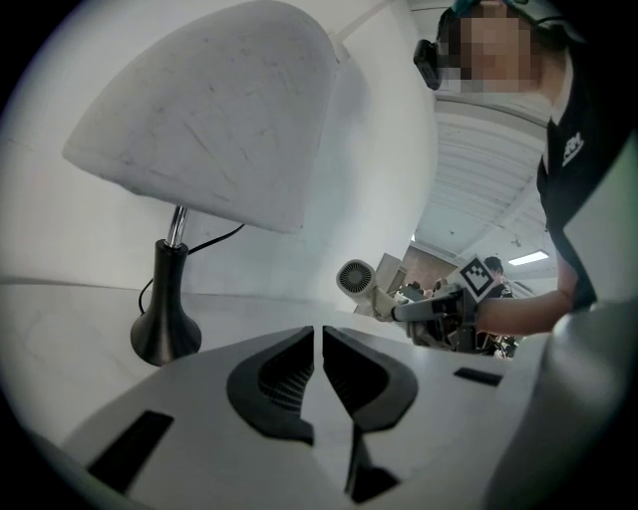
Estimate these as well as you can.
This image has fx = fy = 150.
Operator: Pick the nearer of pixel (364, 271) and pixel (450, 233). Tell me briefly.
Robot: pixel (364, 271)
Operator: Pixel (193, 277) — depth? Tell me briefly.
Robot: Roughly 9.0 in.
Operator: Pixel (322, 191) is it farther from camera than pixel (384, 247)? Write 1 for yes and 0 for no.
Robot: 0
